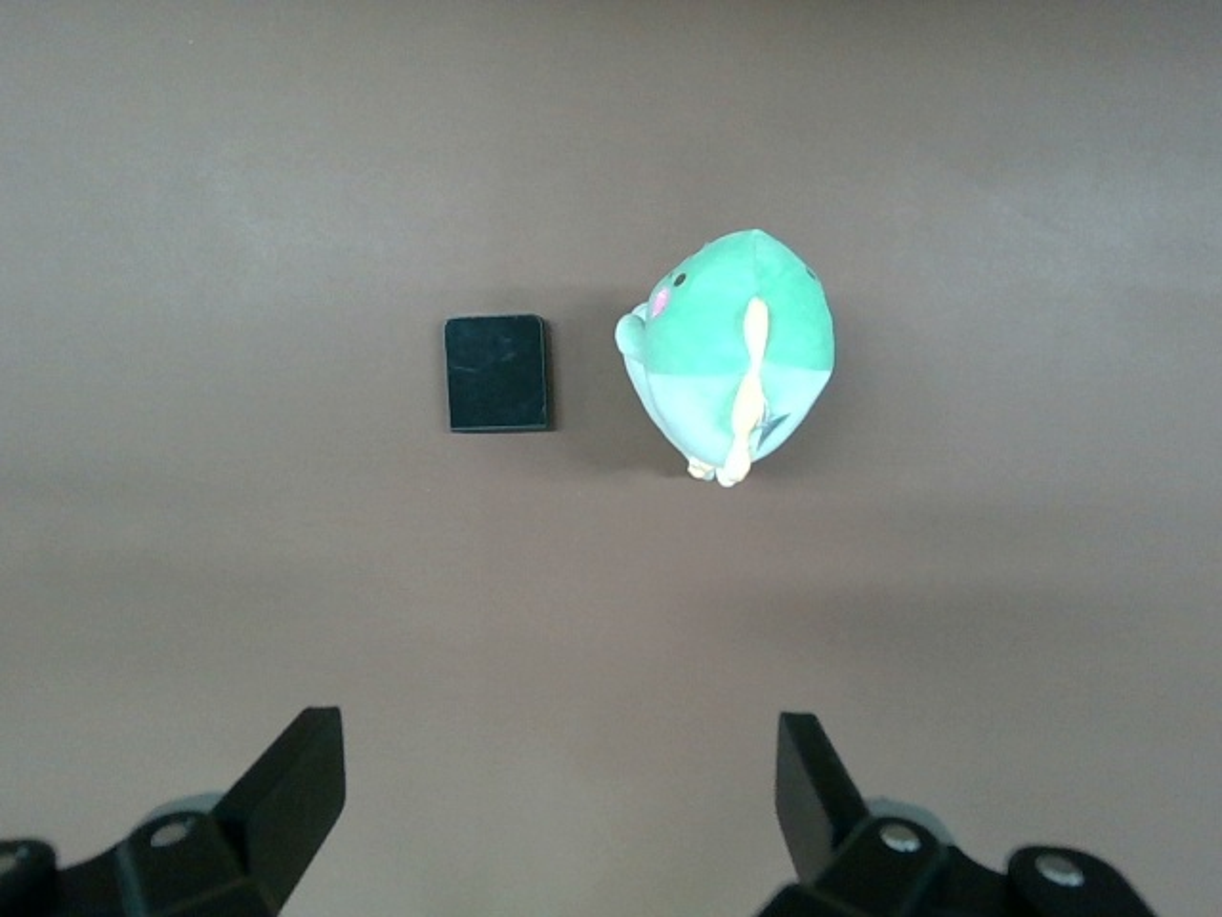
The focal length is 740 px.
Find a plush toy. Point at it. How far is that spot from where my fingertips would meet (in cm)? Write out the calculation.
Where the fingertips would meet: at (567, 730), depth ≈ 16.4 cm
Plush toy: at (728, 348), depth ≈ 36.8 cm
Ahead = object depth - fingertip depth = 36.8 - 16.4 = 20.4 cm
Right of the fingertips ≈ 6.7 cm
Down from the fingertips ≈ -11.6 cm
Distance = √(ahead² + right² + down²) = √(20.4² + 6.7² + (-11.6)²) = 24.4 cm
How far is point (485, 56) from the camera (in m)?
0.514
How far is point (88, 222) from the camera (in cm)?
53.6
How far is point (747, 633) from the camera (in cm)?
58.0
